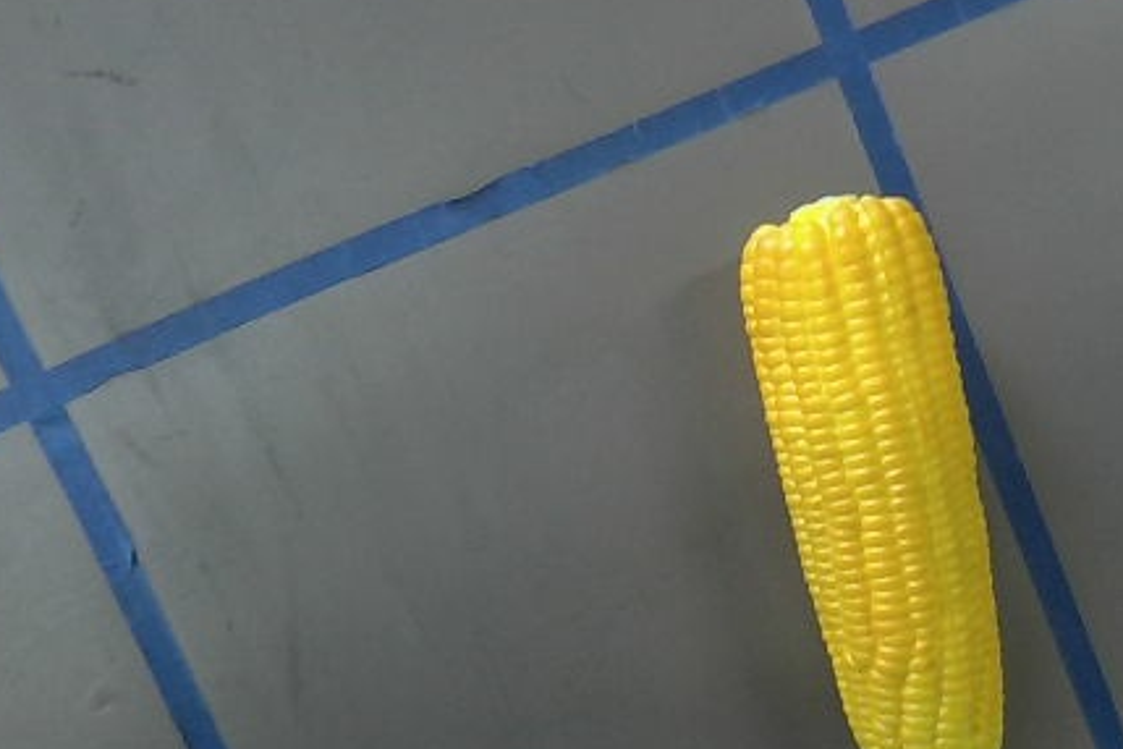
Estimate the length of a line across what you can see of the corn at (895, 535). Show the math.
Physical size ≈ 4.9 cm
Endpoints: (800, 554), (982, 518)
Apparent size = √((982 − 800)² + (554 − 518)²) = 186 px
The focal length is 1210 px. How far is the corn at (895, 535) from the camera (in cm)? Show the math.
Depth = focal length × physical size ÷ apparent size = 1210 × 4.9 ÷ 186 = 31.9 cm
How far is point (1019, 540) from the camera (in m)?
0.36
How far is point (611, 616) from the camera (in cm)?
35.0
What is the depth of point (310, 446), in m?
0.34
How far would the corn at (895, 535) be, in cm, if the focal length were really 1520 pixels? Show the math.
Depth = focal length × physical size ÷ apparent size = 1520 × 4.9 ÷ 186 = 40.0 cm
